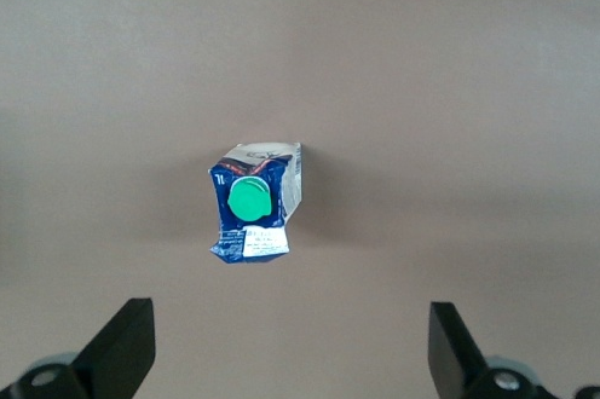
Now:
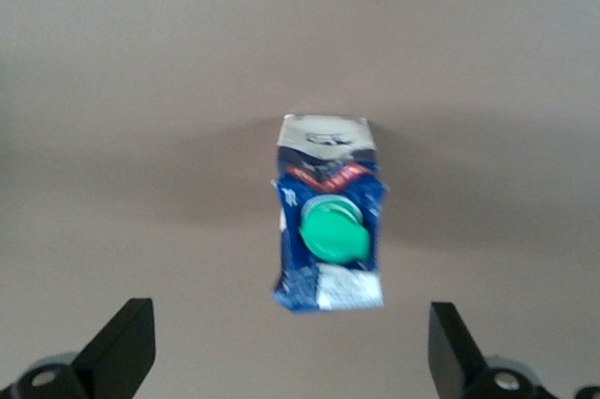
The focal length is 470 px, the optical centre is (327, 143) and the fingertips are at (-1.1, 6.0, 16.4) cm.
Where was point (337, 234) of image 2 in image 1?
[251, 200]
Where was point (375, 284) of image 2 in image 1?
[283, 236]
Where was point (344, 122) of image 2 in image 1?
[279, 144]
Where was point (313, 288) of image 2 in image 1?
[241, 244]
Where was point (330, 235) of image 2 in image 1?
[247, 201]
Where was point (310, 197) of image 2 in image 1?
[234, 179]
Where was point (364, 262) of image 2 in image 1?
[274, 221]
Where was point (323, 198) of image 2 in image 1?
[243, 178]
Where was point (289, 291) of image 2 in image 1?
[223, 245]
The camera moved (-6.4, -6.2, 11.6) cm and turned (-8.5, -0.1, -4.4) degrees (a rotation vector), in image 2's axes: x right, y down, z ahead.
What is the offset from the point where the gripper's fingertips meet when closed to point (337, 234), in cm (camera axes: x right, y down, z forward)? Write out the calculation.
Match in image 1: (251, 200)
Lens distortion: small
Corrected for the turn = (251, 200) rotated by (8.5, 0.1, 4.4) degrees = (251, 124)
Disparity in y = 124 - 234 = -110 px
Pixels from centre = 124 - 143 = -19 px
Depth = (focal length * move down - pixels from centre * move ahead) / disparity = (470 * (-6.2) - (-19) * 11.6) / (-110) = (-2914 - (-220.4)) / (-110) = -2693.6 / (-110) = 24.5 cm
Right of the camera = (x - centre x) * depth / focal length = (337 - 327) * 24.5 / 470 = 0.5 cm
Down from the camera = (y - centre y) * depth / focal length = (234 - 143) * 24.5 / 470 = 4.7 cm
From the fingertips = (right, down, depth) - fingertips = (0.5, 4.7, 24.5) - (-1.1, 6.0, 16.4) = (1.6, -1.3, 8.1) cm
Would the fingertips close on that exact spot? no
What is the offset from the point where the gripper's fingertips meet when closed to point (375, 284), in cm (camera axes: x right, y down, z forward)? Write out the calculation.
Match in image 1: (283, 236)
Lens distortion: small
Corrected for the turn = (283, 236) rotated by (8.5, 0.1, 4.4) degrees = (280, 162)
Disparity in y = 162 - 284 = -122 px
Pixels from centre = 162 - 143 = 19 px
Depth = (focal length * move down - pixels from centre * move ahead) / disparity = (470 * (-6.2) - 19 * 11.6) / (-122) = (-2914 - 220.4) / (-122) = -3134.4 / (-122) = 25.7 cm
Right of the camera = (x - centre x) * depth / focal length = (375 - 327) * 25.7 / 470 = 2.6 cm
Down from the camera = (y - centre y) * depth / focal length = (284 - 143) * 25.7 / 470 = 7.7 cm
From the fingertips = (right, down, depth) - fingertips = (2.6, 7.7, 25.7) - (-1.1, 6.0, 16.4) = (3.7, 1.7, 9.3) cm
Would the fingertips close on that exact spot? no
